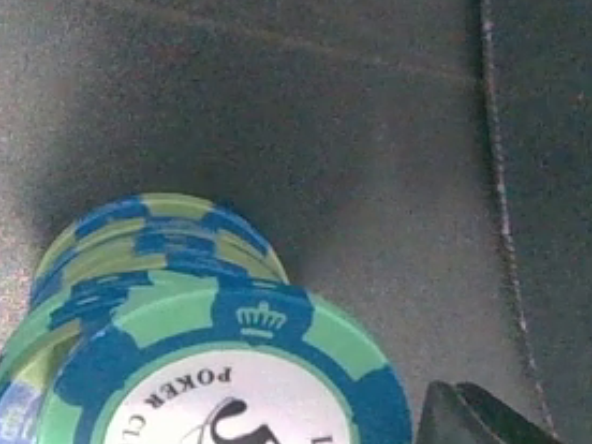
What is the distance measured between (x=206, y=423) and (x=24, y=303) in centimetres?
5.0

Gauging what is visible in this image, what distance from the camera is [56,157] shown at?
0.116 metres

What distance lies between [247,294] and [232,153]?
39 mm

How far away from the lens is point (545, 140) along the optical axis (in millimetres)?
125

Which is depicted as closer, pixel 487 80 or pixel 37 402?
pixel 37 402

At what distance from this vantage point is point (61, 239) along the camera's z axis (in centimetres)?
11.9

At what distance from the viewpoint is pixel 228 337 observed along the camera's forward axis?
0.085 metres

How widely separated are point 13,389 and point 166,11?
0.173 feet

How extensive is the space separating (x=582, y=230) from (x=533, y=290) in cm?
1.1

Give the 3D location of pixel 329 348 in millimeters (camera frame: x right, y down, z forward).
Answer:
(3, 13, 88)

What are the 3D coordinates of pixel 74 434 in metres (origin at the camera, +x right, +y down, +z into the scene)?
(-0.023, 0.022, 0.086)

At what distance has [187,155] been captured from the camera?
11.9 centimetres

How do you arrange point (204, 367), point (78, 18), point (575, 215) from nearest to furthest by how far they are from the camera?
point (204, 367), point (78, 18), point (575, 215)

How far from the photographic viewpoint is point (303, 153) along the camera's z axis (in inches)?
4.78

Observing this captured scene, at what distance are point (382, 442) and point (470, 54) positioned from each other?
0.181 feet

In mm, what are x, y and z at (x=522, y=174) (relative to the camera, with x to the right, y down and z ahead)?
(32, -7, 127)

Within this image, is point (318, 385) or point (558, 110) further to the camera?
point (558, 110)

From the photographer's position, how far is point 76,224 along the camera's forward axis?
119 mm

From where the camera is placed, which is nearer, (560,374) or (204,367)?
(204,367)

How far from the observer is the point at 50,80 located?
111mm

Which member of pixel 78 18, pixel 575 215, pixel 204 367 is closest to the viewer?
pixel 204 367

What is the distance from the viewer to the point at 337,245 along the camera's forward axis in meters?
0.128
